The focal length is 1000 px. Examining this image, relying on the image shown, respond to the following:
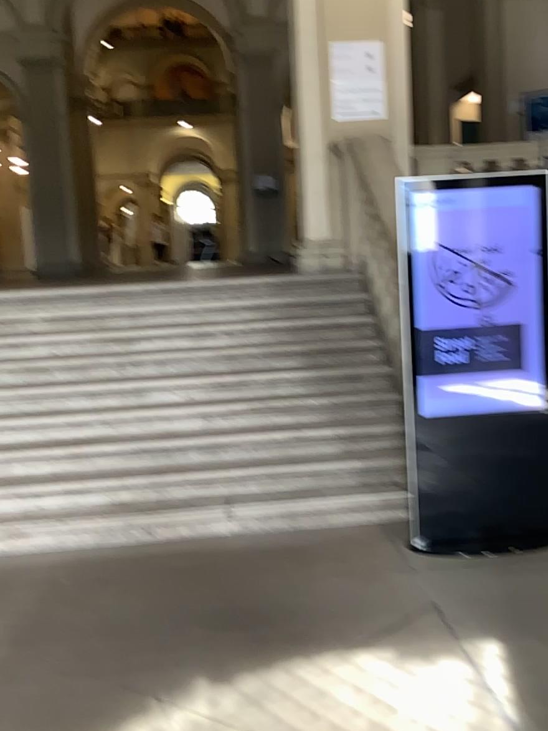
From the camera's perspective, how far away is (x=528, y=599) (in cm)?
413

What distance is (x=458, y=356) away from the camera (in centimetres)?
492

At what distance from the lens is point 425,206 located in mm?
4869

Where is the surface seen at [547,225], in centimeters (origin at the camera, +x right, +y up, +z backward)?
(133, 69, -484)

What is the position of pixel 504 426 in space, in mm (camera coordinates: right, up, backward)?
(1126, -295, -4842)

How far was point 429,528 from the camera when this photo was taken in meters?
4.87

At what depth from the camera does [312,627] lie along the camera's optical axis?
13.2ft

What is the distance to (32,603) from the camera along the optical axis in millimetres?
4494

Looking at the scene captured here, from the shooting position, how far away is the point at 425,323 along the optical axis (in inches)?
193

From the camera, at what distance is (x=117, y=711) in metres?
3.38

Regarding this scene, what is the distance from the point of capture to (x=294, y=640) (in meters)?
3.89
